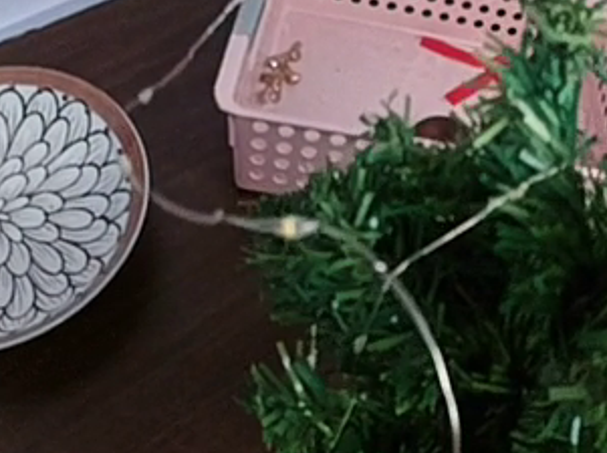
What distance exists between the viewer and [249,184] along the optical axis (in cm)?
43.2

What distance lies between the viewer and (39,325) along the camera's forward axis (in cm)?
34.8

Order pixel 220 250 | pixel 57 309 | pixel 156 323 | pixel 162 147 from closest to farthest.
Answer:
pixel 57 309, pixel 156 323, pixel 220 250, pixel 162 147

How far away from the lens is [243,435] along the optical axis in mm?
353

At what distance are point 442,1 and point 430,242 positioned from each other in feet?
1.318

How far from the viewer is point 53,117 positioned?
0.435 meters

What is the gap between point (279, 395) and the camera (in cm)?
17.4

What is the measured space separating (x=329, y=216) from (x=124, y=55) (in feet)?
1.257

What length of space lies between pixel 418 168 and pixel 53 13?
0.466 meters

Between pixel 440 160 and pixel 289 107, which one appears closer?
pixel 440 160

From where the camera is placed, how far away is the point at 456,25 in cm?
53.5

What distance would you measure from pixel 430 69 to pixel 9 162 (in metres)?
0.324

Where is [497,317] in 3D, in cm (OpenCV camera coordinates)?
(5.3, 2.6, 18.2)

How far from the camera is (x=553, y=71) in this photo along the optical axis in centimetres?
12.6

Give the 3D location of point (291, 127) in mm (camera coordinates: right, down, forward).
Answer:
(-7, -55, 377)

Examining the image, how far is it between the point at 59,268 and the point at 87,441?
10.2cm

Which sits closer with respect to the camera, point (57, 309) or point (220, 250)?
point (57, 309)

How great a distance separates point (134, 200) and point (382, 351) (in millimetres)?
253

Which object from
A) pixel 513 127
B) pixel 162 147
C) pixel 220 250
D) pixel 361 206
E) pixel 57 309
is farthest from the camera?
pixel 162 147

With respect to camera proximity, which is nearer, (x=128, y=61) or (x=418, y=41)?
(x=128, y=61)

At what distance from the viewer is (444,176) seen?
0.168 meters

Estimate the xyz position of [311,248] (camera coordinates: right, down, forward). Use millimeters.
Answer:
(2, 6, 175)

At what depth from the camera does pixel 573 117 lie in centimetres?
13.1
